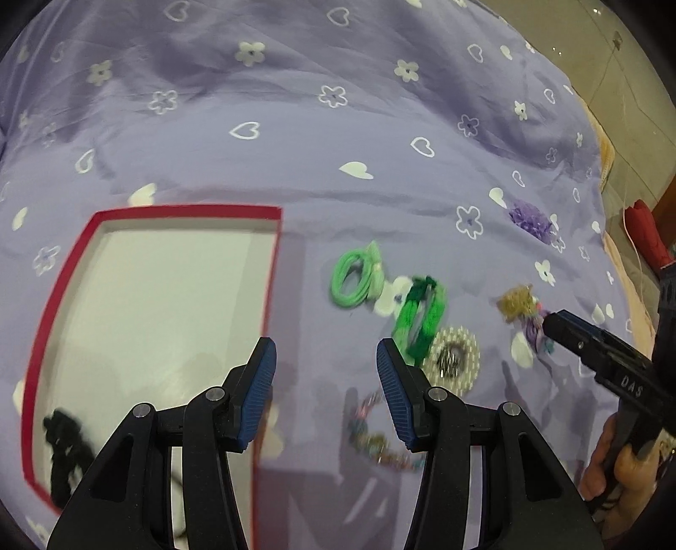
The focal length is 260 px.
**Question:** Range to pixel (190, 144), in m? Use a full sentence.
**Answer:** From the lens, pixel (190, 144) is about 0.254 m away.

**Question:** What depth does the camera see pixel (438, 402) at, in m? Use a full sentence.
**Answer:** From the viewpoint of this photo, pixel (438, 402) is 0.071 m away.

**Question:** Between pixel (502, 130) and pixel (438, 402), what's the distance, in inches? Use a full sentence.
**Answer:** The distance of pixel (502, 130) from pixel (438, 402) is about 20.2 in.

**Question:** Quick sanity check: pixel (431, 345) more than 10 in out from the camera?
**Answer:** No.

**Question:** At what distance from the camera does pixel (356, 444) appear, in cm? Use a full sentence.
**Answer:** From the viewpoint of this photo, pixel (356, 444) is 14.3 cm away.

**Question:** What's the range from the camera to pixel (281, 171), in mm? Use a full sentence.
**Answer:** Pixel (281, 171) has a depth from the camera of 254 mm.

